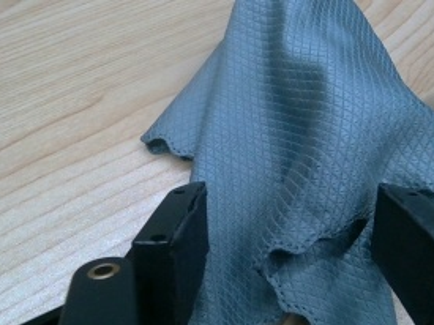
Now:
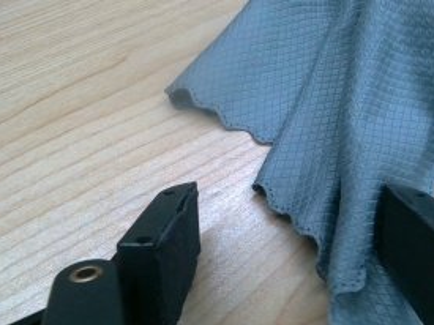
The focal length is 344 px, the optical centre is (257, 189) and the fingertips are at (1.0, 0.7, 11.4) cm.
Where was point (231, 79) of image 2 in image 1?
[204, 127]
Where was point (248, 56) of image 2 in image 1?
[220, 104]
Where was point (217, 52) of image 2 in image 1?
[190, 98]
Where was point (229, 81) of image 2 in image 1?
[203, 128]
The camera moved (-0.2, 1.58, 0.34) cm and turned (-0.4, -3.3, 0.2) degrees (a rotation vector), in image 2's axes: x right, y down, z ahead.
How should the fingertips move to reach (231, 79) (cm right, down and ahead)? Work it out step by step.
In image 1: (204, 127)
Lens distortion: small
With the camera's turn undone = (204, 127) rotated by (0.4, 3.3, -0.2) degrees = (224, 125)
Shift in y = 125 − 79 = 46 px
Pixels from centre = 125 − 189 = -64 px
Depth = (focal length × move down − pixels from centre × move ahead) / shift = (344 × 1.58 − (-64) × 0.34) / 46 = (543.52 − (-21.76)) / 46 = 565.28 / 46 = 12.3 cm
Right of the camera = (x − centre x) × depth / focal length = (231 − 257) × 12.3 / 344 = -0.9 cm
Down from the camera = (y − centre y) × depth / focal length = (79 − 189) × 12.3 / 344 = -3.9 cm
Offset = (right, down, depth) − fingertips = (-0.9, -3.9, 12.3) − (1.0, 0.7, 11.4) = (-1.9, -4.6, 0.9) cm
Between the fingers? no
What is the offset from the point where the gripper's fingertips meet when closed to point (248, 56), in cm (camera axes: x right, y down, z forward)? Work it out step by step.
In image 1: (220, 104)
Lens distortion: small
With the camera's turn undone = (220, 104) rotated by (0.4, 3.3, -0.2) degrees = (240, 102)
Shift in y = 102 − 56 = 46 px
Pixels from centre = 102 − 189 = -87 px
Depth = (focal length × move down − pixels from centre × move ahead) / shift = (344 × 1.58 − (-87) × 0.34) / 46 = (543.52 − (-29.58)) / 46 = 573.1 / 46 = 12.5 cm
Right of the camera = (x − centre x) × depth / focal length = (248 − 257) × 12.5 / 344 = -0.3 cm
Down from the camera = (y − centre y) × depth / focal length = (56 − 189) × 12.5 / 344 = -4.8 cm
Offset = (right, down, depth) − fingertips = (-0.3, -4.8, 12.5) − (1.0, 0.7, 11.4) = (-1.3, -5.5, 1.1) cm
Between the fingers? no
